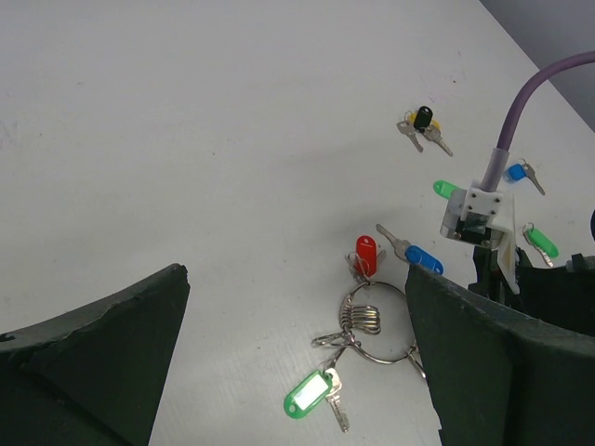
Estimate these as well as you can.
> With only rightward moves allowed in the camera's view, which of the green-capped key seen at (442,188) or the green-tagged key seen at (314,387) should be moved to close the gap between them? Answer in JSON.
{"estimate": "the green-tagged key"}
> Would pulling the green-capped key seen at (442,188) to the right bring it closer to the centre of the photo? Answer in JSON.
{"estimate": "no"}
